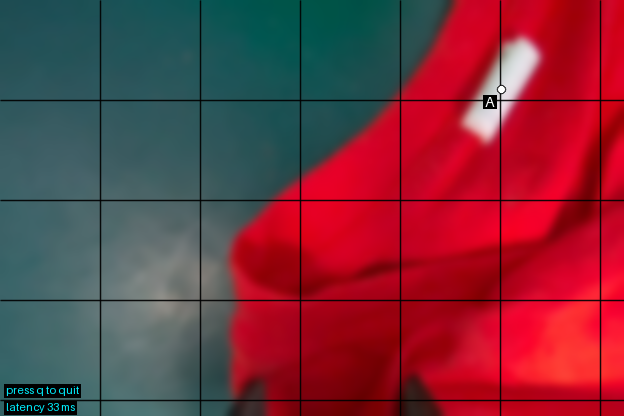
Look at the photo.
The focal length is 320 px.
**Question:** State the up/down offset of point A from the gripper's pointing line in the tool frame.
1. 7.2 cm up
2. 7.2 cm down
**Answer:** 1

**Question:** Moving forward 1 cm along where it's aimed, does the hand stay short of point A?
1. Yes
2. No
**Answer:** 1

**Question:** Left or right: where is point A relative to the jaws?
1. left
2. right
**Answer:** 2

